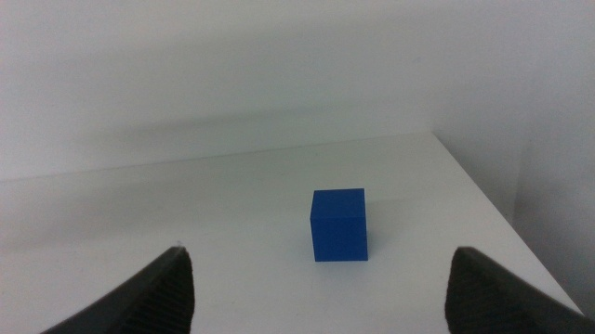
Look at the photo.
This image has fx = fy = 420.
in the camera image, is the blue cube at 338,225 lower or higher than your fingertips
Higher

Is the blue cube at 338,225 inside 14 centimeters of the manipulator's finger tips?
No

